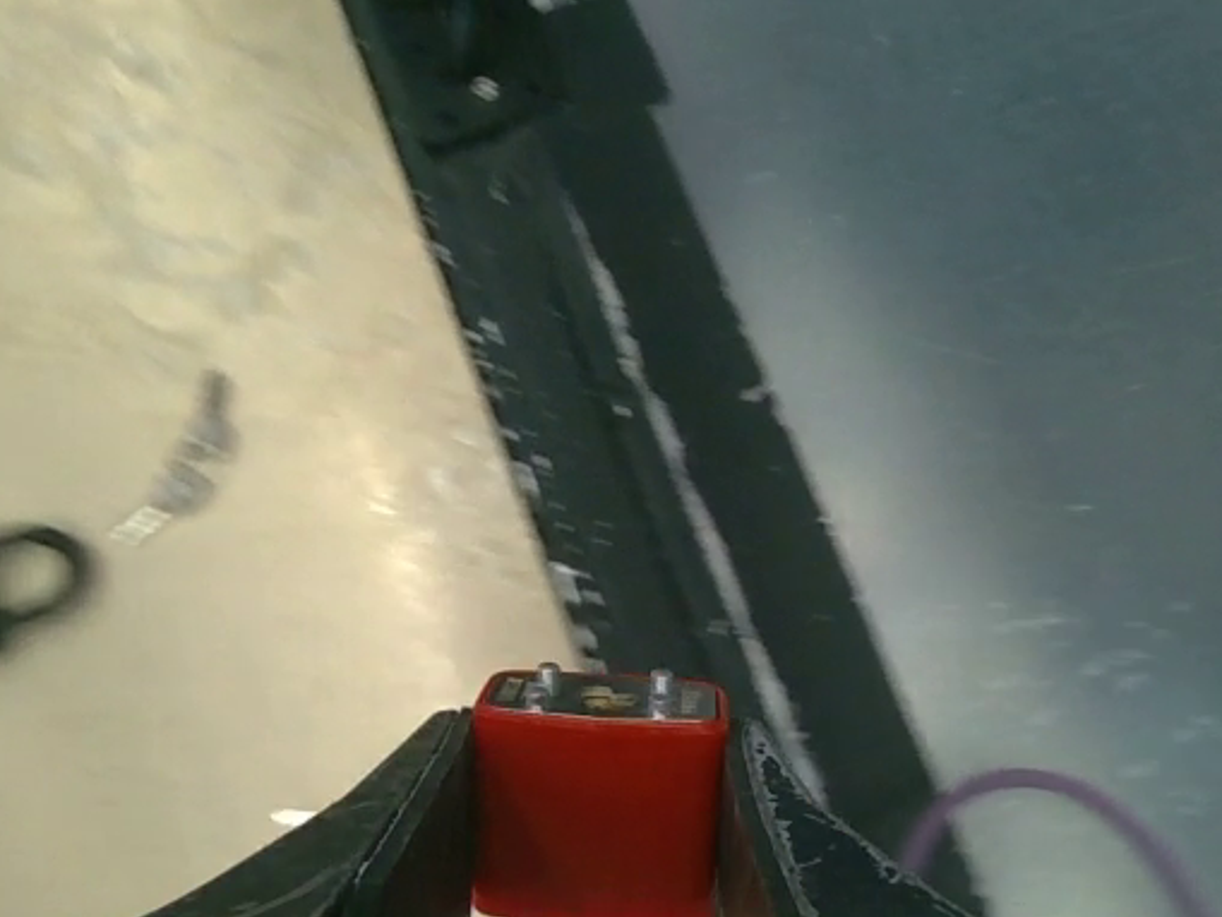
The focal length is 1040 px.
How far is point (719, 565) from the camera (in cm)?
41.8
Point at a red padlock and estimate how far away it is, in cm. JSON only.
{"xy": [598, 742], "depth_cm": 13.2}
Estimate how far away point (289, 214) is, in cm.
45.9
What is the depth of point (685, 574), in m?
0.418
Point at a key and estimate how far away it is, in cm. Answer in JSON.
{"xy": [183, 488], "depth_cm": 43.0}
